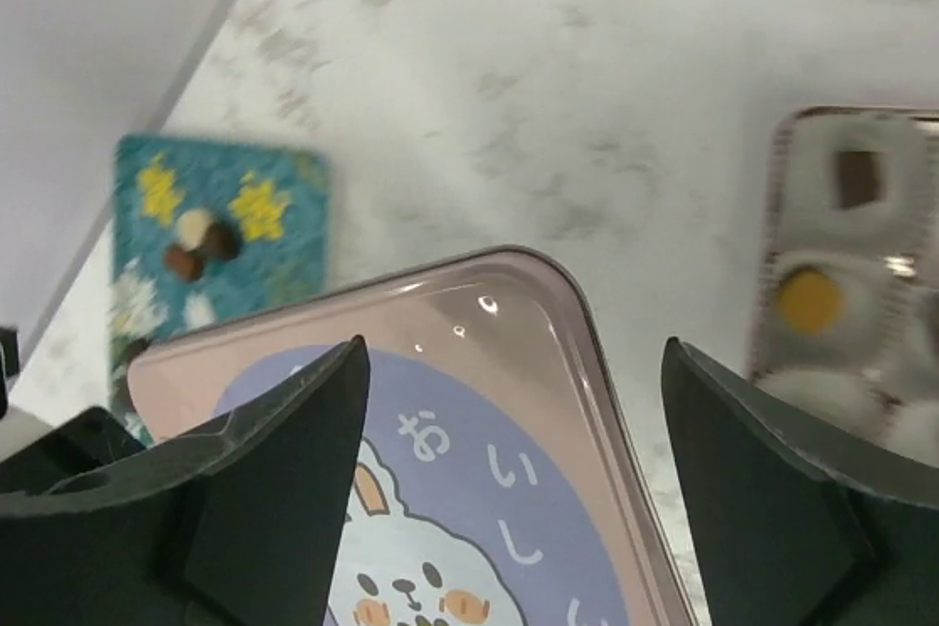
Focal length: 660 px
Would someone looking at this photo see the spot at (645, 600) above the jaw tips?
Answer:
no
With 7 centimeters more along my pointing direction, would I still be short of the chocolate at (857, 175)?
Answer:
yes
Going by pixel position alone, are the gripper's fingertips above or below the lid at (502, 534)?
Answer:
above
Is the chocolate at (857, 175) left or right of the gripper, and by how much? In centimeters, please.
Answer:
15.6 centimeters to the right
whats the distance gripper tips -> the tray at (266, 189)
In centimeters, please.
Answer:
about 41.9 centimeters
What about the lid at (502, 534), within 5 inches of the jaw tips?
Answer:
yes
